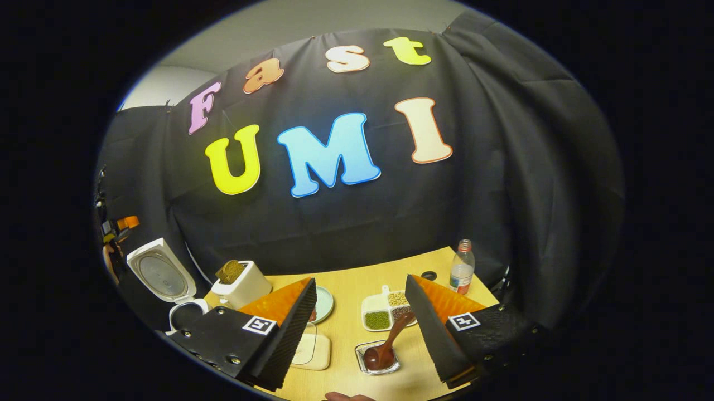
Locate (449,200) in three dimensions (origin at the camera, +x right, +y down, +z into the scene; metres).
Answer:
(0.367, -0.021, 0.654)

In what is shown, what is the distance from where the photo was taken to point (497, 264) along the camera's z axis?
2.040ft

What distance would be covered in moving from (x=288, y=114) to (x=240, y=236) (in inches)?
25.49

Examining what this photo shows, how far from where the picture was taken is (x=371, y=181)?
2.112ft

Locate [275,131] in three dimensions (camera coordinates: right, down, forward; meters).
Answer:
(-0.327, -0.327, 0.597)

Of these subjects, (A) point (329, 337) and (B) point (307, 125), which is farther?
(B) point (307, 125)

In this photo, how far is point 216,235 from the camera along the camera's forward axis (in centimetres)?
68.2

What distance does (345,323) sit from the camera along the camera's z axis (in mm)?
401

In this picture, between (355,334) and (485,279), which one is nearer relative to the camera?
(355,334)

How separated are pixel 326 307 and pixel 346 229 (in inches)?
13.39

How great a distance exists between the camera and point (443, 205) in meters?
0.660

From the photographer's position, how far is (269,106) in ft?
1.862

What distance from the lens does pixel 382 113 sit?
58.7cm

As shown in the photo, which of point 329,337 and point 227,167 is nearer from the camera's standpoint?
point 329,337

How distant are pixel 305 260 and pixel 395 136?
67.9cm

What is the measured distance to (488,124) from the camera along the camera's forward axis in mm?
534

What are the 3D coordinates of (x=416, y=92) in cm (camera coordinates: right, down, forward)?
(23.9, -51.9, 56.0)

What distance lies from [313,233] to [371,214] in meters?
0.247

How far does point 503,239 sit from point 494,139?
1.652 feet

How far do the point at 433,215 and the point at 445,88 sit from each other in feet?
2.089

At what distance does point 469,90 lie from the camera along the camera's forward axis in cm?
51.7
